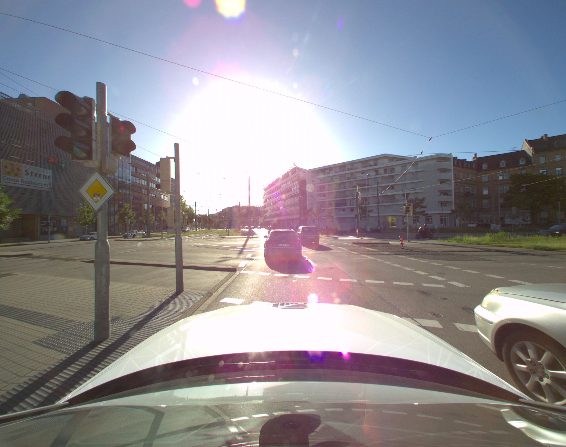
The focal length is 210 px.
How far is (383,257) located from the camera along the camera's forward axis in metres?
10.7

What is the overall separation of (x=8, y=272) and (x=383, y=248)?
745 inches

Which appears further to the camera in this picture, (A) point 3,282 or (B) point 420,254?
(B) point 420,254

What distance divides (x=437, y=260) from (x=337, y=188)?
63213mm

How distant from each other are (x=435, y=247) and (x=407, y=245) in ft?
5.62

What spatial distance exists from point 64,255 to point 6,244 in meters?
26.1

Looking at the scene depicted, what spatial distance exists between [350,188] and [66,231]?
70.5 meters

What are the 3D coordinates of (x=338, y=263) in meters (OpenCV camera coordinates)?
(2.10, 1.68, 8.73)

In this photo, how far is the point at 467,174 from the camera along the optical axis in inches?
2267

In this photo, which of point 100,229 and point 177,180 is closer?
point 177,180

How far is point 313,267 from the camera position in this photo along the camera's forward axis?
804cm

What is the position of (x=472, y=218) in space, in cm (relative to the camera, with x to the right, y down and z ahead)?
(5071, -101, 5783)

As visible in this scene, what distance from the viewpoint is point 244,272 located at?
7.15m

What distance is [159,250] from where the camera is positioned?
16.8 meters

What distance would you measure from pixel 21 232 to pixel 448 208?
89.5 m

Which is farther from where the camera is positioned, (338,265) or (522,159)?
(522,159)

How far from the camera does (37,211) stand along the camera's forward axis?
3771 cm

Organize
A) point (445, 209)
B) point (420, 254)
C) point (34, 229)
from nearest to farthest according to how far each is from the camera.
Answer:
point (420, 254), point (34, 229), point (445, 209)

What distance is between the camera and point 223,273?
279 inches

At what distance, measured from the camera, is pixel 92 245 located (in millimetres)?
22857

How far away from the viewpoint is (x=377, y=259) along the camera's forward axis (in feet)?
31.8

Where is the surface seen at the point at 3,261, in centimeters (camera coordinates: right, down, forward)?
(-1660, 228, 1239)

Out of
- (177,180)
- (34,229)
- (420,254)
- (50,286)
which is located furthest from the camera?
(34,229)
